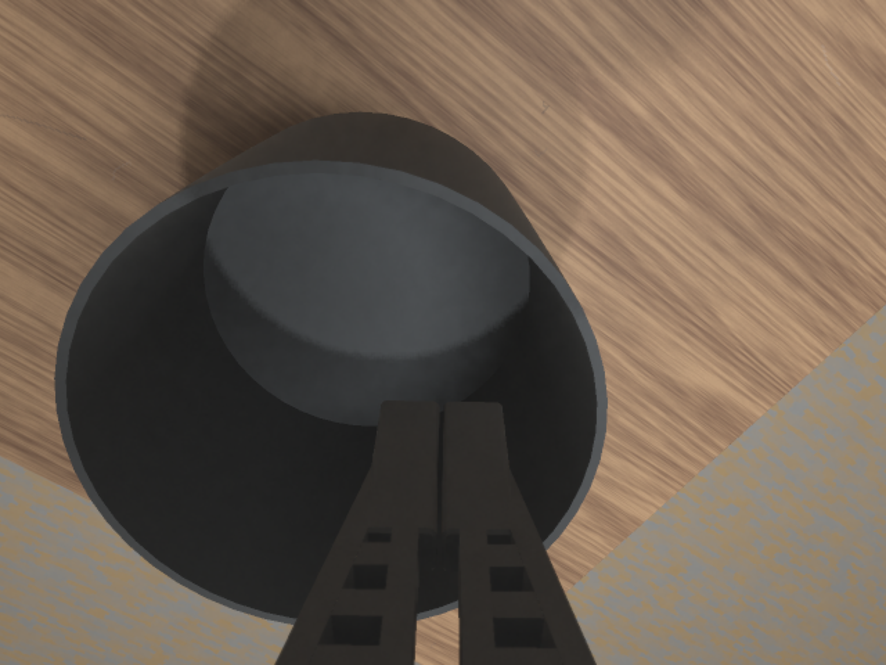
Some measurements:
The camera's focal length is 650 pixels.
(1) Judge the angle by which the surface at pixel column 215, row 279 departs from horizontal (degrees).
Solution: About 0°.
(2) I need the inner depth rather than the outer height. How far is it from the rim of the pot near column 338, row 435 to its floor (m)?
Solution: About 0.084 metres.
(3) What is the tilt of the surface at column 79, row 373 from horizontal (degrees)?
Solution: About 90°.
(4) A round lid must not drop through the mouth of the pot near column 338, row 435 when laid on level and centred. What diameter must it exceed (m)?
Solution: About 0.108 metres.
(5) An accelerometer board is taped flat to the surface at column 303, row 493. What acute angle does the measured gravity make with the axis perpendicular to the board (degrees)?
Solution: About 89°.
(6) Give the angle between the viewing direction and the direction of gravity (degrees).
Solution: About 25°.
